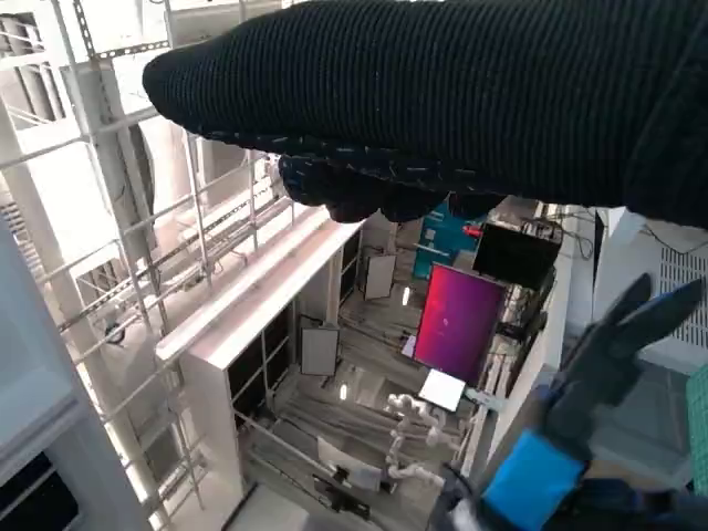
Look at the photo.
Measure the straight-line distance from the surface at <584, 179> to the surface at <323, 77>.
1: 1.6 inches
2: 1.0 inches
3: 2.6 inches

1

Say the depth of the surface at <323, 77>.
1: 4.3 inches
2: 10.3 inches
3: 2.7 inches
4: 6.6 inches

3

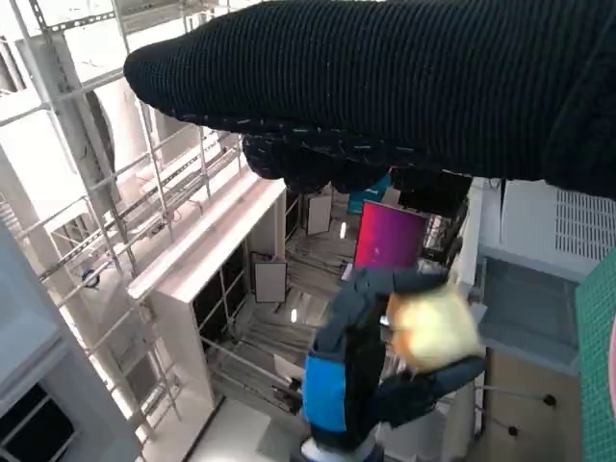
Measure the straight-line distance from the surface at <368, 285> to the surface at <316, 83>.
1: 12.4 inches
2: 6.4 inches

2

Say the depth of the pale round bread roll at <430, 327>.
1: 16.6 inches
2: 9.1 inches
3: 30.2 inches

2

